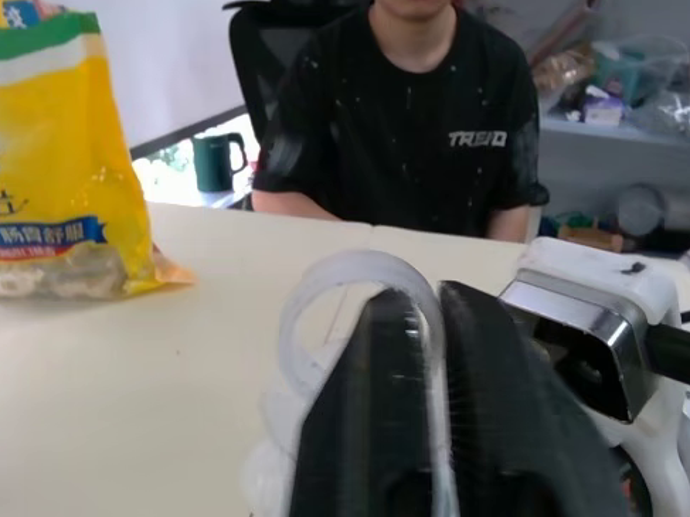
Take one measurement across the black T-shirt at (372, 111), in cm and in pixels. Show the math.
Physical span ≈ 42.6 cm
Opposite edges: (279, 99), (538, 134)
Span in pixels = √((538 - 279)² + (134 - 99)²) = 261 px
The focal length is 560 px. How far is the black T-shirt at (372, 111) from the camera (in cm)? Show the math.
Distance = focal length × physical span / span in pixels = 560 × 42.6 / 261 = 91.4 cm
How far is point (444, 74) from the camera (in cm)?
86.0
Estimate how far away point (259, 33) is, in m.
1.099
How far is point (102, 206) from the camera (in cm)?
46.9
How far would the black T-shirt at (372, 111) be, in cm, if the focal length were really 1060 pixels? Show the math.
Distance = focal length × physical span / span in pixels = 1060 × 42.6 / 261 = 173.0 cm
